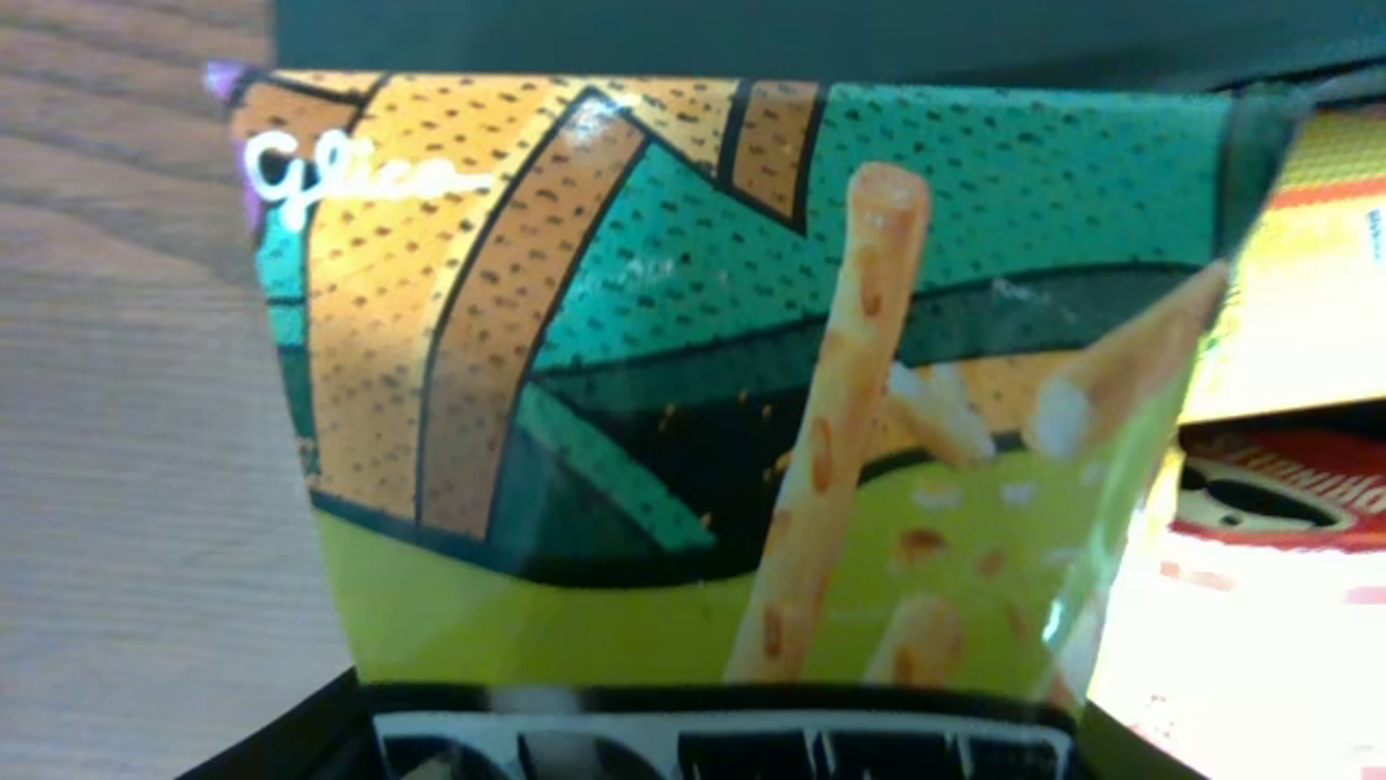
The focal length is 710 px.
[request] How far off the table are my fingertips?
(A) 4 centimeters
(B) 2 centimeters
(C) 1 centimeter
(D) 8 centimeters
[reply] D
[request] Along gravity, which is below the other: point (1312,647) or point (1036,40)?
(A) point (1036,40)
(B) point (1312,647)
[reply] A
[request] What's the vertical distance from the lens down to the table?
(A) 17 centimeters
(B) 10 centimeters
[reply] A
